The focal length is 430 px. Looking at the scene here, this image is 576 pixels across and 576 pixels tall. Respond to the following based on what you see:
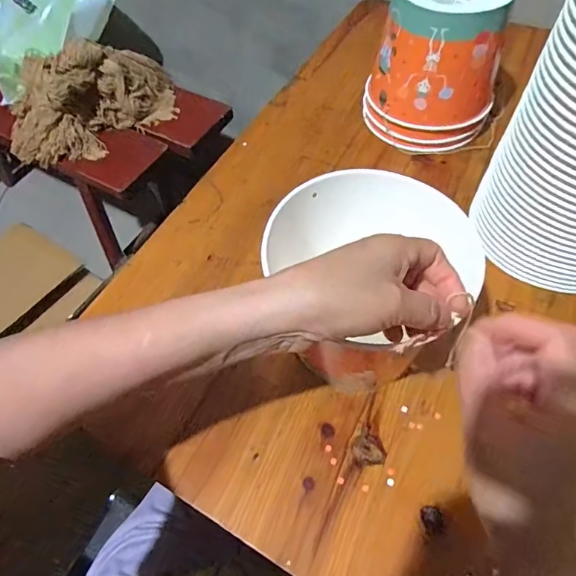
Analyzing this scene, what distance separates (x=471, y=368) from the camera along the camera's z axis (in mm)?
242

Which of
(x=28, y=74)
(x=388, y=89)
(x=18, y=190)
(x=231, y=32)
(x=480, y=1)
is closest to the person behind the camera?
(x=480, y=1)

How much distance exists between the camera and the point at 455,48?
0.468 meters

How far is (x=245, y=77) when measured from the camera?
110.7 cm

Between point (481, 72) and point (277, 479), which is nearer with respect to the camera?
point (277, 479)

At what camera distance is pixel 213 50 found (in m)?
1.076

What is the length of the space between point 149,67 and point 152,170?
9.65 inches

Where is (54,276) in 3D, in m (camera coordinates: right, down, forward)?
(-0.429, -0.024, 0.775)

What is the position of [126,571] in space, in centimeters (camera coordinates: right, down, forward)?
(-17.1, 29.4, 46.7)

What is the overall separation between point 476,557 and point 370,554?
7.7 cm

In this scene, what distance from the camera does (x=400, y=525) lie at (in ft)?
1.172

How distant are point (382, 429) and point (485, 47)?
1.374ft

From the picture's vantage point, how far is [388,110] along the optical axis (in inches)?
21.79

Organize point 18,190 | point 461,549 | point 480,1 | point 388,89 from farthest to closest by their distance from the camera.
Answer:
point 18,190
point 388,89
point 480,1
point 461,549

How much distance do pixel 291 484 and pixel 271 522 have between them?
3.2cm

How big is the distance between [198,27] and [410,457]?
1087mm

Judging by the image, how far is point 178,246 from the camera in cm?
50.4

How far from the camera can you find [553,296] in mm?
454

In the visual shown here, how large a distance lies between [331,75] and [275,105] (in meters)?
0.105

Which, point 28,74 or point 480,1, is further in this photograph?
point 28,74

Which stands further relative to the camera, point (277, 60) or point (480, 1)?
point (277, 60)

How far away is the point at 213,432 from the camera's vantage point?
0.401 m

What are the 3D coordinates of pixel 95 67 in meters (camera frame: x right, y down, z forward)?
(-0.396, -0.453, 0.843)
